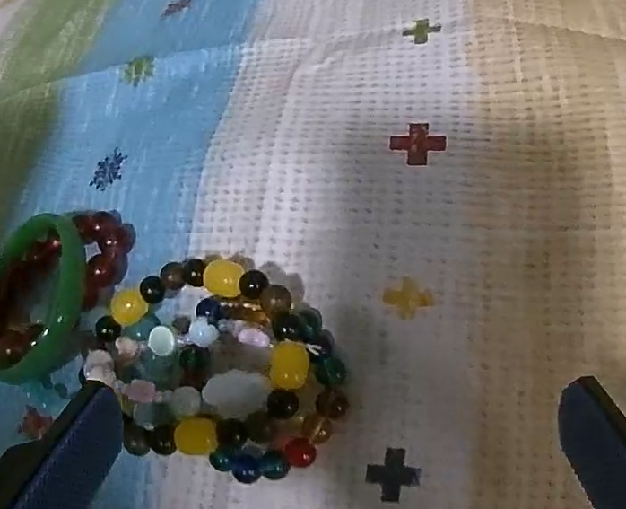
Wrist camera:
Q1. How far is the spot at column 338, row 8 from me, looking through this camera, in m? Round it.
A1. 0.24 m

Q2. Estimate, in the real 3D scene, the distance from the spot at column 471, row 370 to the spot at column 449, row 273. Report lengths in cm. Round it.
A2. 3 cm

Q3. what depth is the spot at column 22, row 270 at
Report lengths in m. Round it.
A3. 0.23 m

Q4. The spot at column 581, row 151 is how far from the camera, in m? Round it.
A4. 0.18 m

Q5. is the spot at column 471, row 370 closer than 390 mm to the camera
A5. Yes

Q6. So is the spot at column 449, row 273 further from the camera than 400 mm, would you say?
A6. No

